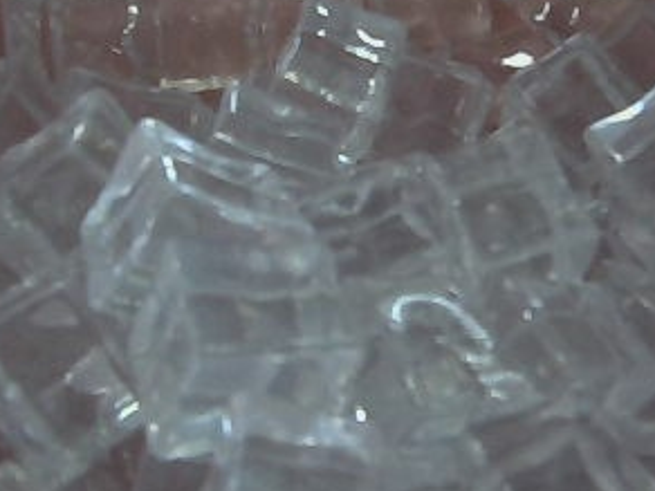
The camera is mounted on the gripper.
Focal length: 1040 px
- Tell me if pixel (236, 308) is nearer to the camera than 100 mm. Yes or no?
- No
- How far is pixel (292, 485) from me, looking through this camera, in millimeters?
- 133 mm
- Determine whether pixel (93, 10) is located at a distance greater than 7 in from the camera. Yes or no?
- Yes
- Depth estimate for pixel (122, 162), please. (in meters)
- 0.178 m
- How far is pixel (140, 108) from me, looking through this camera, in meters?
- 0.207 m
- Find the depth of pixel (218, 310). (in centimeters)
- 15.3 cm
